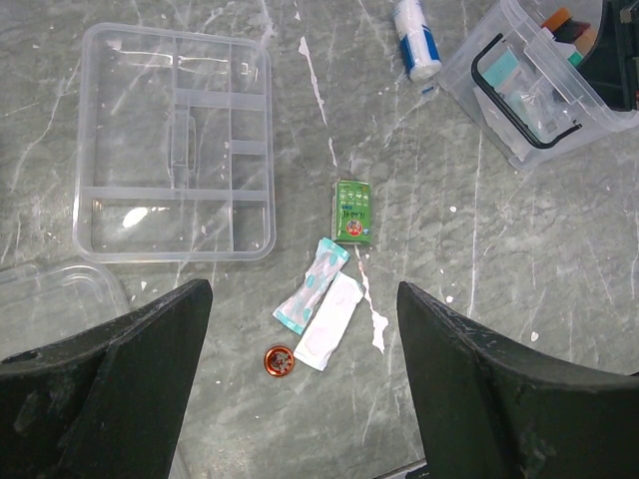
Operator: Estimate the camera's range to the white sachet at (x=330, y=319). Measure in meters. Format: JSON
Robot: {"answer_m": 0.351}
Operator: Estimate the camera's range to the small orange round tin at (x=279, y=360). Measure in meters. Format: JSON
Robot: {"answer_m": 0.335}
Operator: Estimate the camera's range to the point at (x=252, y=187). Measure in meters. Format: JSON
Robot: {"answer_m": 0.361}
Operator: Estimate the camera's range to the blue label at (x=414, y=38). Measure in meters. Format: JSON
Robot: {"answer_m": 0.406}
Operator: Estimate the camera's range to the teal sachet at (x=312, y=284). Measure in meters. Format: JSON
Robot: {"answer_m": 0.351}
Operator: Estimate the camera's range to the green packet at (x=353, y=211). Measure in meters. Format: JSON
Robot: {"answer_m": 0.360}
